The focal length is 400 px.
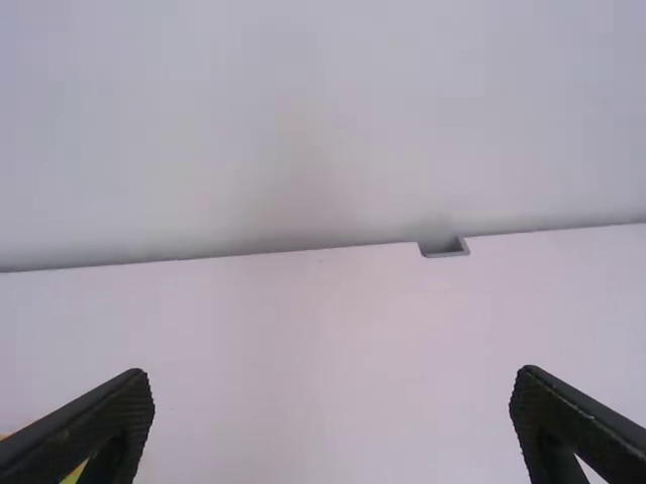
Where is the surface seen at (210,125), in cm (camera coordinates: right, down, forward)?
(-12.3, -12.3, 40.0)

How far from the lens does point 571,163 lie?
19.61 inches

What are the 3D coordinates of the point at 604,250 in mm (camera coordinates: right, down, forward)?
(373, 6, 534)

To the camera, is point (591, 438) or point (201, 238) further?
point (201, 238)

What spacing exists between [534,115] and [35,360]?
1.957 ft

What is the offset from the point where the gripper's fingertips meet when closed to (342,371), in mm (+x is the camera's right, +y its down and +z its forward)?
(11, 95, 311)

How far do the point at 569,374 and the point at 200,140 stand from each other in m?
0.459

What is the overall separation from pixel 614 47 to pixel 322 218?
359mm

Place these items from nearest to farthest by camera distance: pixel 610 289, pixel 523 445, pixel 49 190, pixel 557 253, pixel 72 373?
pixel 523 445 → pixel 72 373 → pixel 49 190 → pixel 610 289 → pixel 557 253

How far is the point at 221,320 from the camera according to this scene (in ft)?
1.453

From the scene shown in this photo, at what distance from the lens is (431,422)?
1.223ft

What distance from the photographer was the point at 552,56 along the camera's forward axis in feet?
1.285

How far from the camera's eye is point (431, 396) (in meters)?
0.391

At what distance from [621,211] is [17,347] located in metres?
0.795

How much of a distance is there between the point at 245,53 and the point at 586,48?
335 millimetres

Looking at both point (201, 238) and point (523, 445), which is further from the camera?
point (201, 238)

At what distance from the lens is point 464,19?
35.5 cm

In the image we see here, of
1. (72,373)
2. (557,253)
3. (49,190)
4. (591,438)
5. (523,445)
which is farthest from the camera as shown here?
(557,253)

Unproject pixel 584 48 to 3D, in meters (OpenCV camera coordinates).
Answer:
(0.253, -0.197, 0.390)

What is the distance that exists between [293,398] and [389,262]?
210 millimetres

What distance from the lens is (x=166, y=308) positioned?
452 mm

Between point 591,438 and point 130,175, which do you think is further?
point 130,175

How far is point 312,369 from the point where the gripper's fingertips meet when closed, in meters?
0.326

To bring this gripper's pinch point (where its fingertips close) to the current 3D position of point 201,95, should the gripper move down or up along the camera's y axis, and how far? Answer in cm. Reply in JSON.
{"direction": "up", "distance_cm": 17.9}

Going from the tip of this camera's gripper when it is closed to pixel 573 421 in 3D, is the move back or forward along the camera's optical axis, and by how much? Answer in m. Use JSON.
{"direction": "back", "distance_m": 0.023}

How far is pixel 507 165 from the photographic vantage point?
48.7 cm

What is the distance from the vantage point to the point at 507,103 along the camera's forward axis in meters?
0.423
